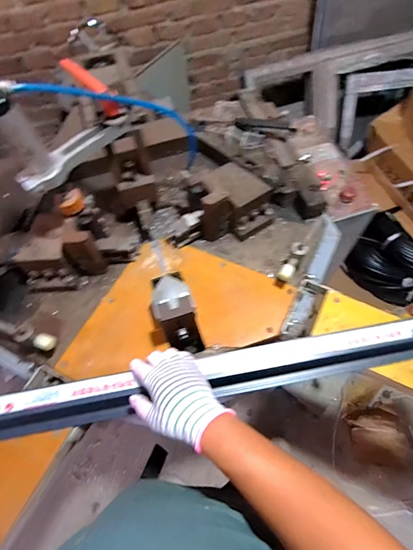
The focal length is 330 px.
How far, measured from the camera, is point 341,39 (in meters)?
1.550

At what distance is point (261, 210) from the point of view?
702mm

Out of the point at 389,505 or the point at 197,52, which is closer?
the point at 389,505

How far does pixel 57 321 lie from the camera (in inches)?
25.32

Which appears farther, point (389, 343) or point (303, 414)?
point (303, 414)

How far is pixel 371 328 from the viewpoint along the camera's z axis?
21.53 inches

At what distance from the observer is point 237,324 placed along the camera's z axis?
0.626m

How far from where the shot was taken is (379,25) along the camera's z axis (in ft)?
5.127

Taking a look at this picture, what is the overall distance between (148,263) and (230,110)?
1.487ft

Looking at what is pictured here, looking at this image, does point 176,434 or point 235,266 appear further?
point 235,266

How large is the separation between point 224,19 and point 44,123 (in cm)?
93.2

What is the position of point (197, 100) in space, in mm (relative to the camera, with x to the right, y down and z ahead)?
(-49, -909, 1741)

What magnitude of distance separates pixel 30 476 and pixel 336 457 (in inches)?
48.74

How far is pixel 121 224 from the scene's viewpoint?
752 millimetres

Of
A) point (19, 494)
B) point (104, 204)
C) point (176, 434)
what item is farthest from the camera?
point (104, 204)

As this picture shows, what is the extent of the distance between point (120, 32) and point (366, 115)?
51.85 inches

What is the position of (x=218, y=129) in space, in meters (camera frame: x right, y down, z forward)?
(0.028, -0.345, 0.789)

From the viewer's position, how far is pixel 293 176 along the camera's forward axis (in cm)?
71.8

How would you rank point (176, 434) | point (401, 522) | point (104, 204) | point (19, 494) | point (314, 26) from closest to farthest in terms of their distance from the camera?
point (176, 434)
point (19, 494)
point (104, 204)
point (401, 522)
point (314, 26)

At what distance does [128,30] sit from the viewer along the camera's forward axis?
52.88 inches

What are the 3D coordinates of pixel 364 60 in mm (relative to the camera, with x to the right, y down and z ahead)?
(733, -994, 1544)

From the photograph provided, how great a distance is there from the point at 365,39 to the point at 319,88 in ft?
1.146

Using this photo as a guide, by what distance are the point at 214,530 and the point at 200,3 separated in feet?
5.586
